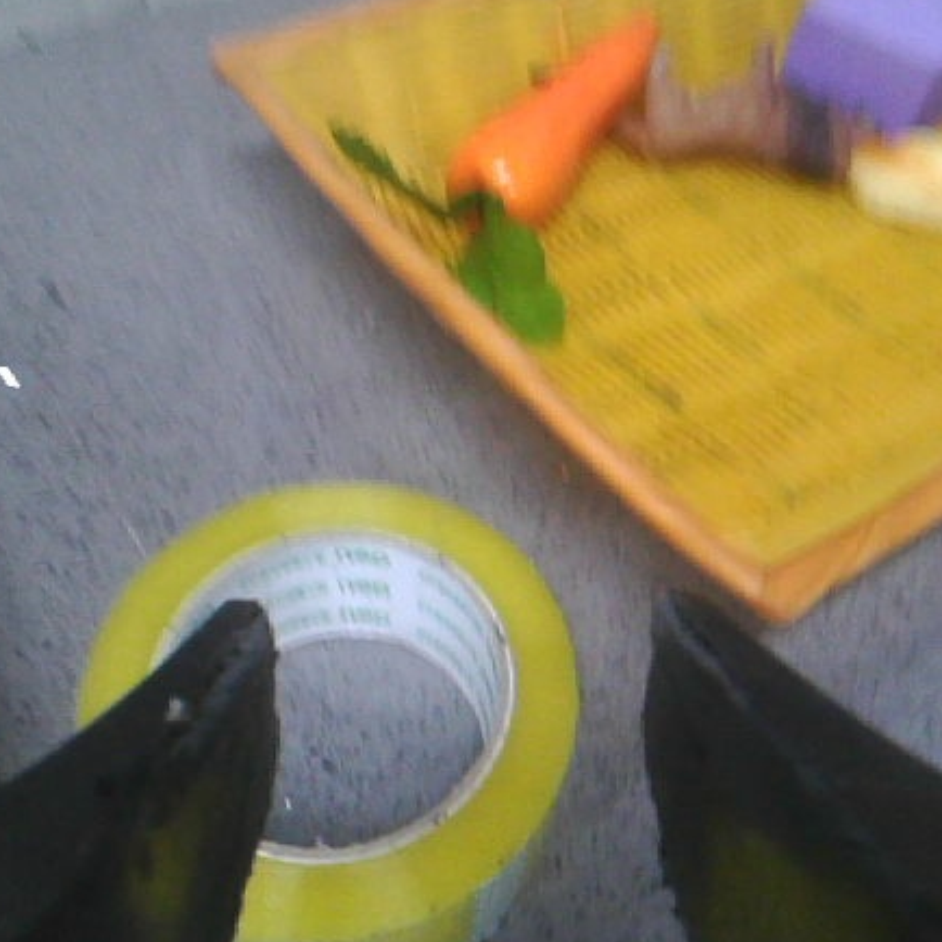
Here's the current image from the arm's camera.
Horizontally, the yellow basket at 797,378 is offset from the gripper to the right.
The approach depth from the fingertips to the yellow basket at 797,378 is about 26 centimeters.
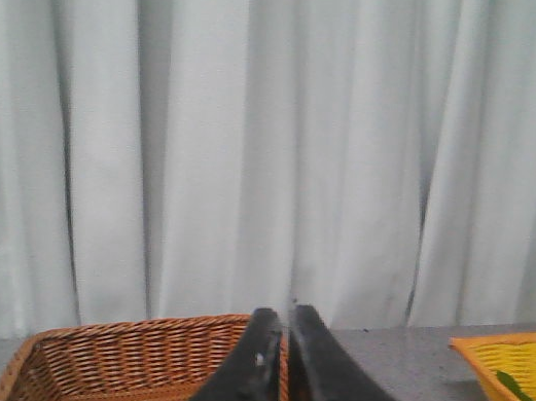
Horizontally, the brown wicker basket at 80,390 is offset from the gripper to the left.
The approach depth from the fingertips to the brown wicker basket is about 31 centimeters.
